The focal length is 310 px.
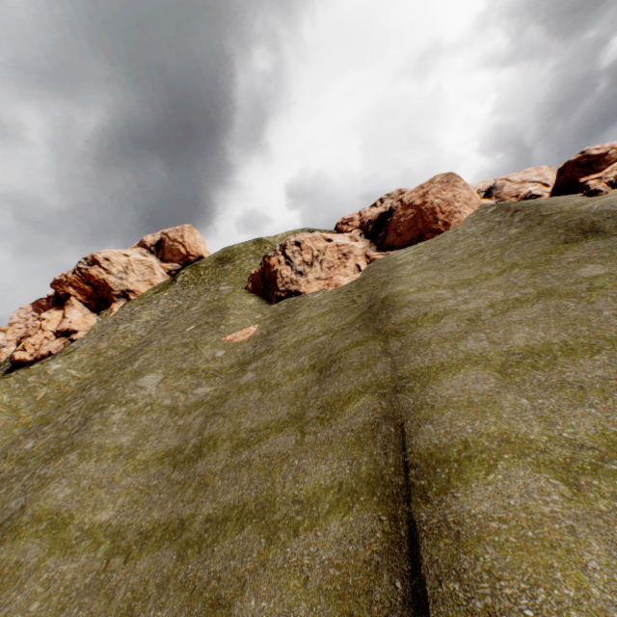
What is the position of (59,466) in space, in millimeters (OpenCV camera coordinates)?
(-11915, 7536, 14750)

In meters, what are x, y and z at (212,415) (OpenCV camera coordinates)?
(-4.50, 4.99, 14.46)

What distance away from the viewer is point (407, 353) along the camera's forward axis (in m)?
10.5

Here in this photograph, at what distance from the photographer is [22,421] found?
2272 centimetres

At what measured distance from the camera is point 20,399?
81.1ft

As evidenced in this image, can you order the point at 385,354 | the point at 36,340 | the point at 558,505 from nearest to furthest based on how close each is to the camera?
the point at 558,505, the point at 385,354, the point at 36,340

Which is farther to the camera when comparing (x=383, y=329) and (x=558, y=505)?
(x=383, y=329)

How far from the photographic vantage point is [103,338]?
35969 mm

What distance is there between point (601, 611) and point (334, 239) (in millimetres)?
31558

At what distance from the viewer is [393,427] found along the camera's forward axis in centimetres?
786

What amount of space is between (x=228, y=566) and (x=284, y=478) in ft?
7.38

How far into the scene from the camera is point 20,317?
58.0 meters

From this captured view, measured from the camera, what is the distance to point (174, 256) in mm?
58281

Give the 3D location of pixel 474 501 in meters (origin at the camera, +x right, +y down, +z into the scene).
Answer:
(2.80, 3.25, 5.19)

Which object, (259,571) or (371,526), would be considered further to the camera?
(259,571)

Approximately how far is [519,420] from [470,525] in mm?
2507

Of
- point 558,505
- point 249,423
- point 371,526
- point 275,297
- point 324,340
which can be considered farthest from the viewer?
point 275,297

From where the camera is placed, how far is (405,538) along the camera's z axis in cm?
543

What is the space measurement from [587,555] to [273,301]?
26.6 m

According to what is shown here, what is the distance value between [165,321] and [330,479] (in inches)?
1350

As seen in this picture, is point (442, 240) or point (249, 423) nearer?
point (249, 423)

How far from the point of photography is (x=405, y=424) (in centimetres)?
762

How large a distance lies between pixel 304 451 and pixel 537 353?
6.89 m
